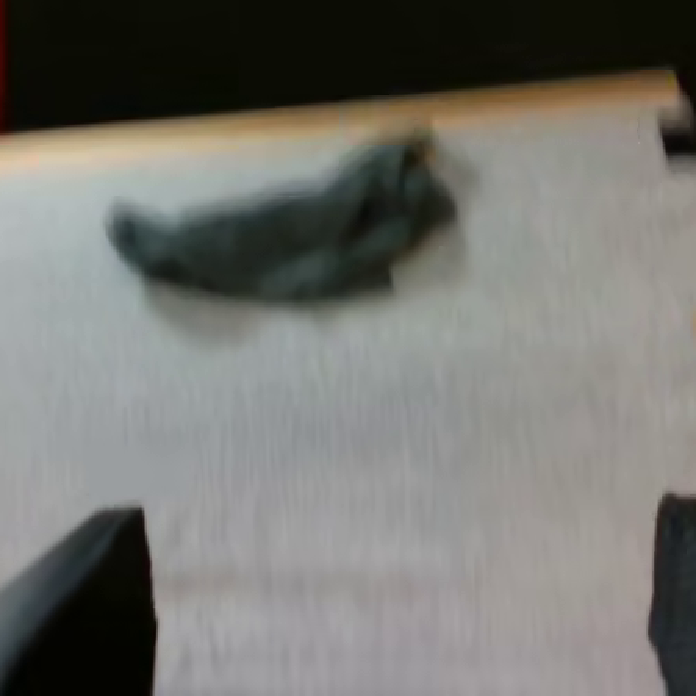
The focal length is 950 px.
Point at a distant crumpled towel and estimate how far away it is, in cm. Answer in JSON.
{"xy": [291, 236], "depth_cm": 65.3}
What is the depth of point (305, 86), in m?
1.088
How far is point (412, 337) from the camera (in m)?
0.565
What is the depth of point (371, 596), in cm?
43.5
